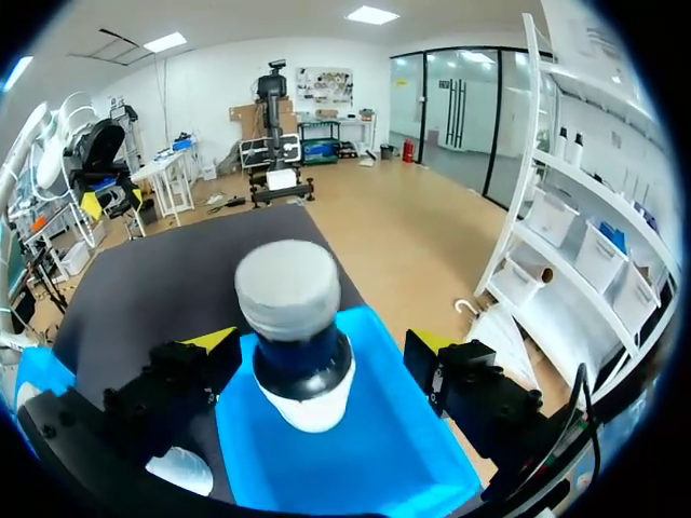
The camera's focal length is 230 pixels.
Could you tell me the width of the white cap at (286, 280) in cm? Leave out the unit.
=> 3.8
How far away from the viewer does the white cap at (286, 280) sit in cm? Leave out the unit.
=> 8.2
